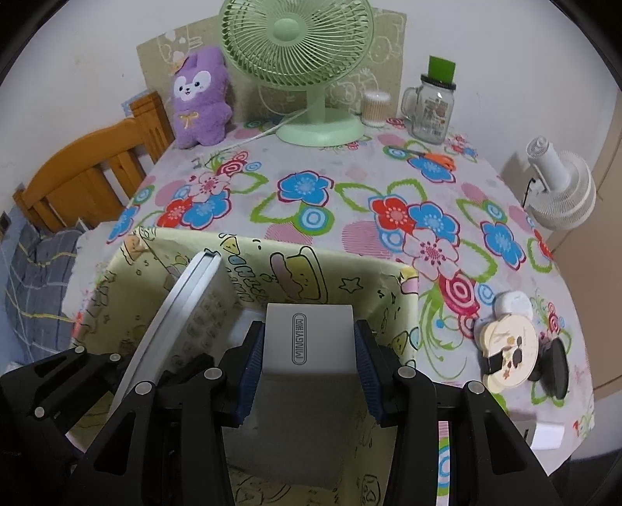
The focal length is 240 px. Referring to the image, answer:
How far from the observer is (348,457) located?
124 mm

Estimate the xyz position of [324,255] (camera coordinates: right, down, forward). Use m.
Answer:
(0.008, -0.006, 0.125)

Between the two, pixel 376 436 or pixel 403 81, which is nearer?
pixel 376 436

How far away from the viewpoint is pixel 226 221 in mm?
279

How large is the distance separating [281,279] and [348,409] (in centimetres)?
11.0

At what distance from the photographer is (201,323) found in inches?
4.93

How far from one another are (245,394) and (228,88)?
573 millimetres

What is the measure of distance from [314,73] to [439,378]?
1.273 ft

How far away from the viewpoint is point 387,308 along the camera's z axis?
12.8cm

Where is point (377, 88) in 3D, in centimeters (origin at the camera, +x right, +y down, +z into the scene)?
(15.5, -40.3, 41.8)

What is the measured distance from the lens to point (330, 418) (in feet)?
0.50

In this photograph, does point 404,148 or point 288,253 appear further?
point 404,148

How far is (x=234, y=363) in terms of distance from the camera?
3.27 inches

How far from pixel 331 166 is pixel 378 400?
0.33 m

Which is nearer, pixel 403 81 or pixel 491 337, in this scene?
pixel 491 337

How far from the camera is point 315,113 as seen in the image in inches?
14.89

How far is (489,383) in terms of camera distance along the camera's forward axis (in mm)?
149

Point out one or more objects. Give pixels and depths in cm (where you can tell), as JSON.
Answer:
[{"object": "floral table", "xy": [350, 202], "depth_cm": 28.8}, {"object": "mouse-shaped mirror", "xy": [509, 350]}, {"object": "glass jar", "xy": [432, 109]}, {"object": "purple plush", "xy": [200, 97], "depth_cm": 33.7}, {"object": "slab", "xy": [182, 311], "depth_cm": 11.2}, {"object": "white block", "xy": [311, 338], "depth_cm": 11.1}]
